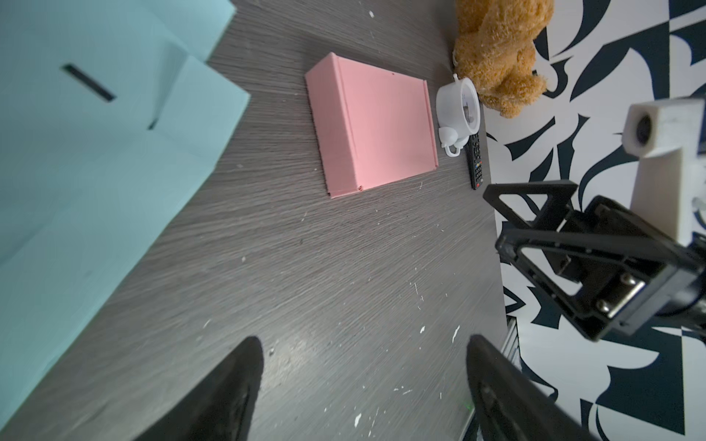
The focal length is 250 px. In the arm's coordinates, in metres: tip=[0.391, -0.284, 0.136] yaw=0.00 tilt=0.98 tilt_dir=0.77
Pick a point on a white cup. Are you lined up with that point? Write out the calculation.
White cup: at (456, 107)
Spot straight below the gripper: (239, 306)
Error right in the image ~ 0.300 m
Error up in the image ~ 0.248 m
Image right, in the arm's axes = (cos(yaw), sin(yaw)) = (cos(0.00), sin(0.00)) = (1.000, 0.000)
Image up, in the arm's axes = (-sin(yaw), cos(yaw)) = (0.000, 1.000)
Move = error right * image right + error up * image up = 0.300 * (1.000, 0.000) + 0.248 * (0.000, 1.000) = (0.300, 0.248) m
New position = tip + move = (0.391, -0.284) + (0.300, 0.248) = (0.691, -0.036) m
Length of the move = sqrt(0.300**2 + 0.248**2) = 0.389 m
Lined up (within 0.02 m)? 0.389 >= 0.02, so no
